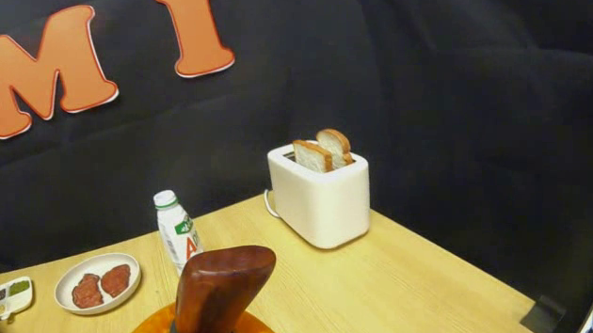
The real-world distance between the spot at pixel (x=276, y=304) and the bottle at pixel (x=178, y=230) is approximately eight inches.
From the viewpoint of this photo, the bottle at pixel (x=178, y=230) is seventeen inches away.
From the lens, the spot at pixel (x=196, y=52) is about twenty-seven inches away.
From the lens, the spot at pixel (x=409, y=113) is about thirty-five inches away.
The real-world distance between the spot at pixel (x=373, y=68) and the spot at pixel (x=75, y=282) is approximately forty-two inches.
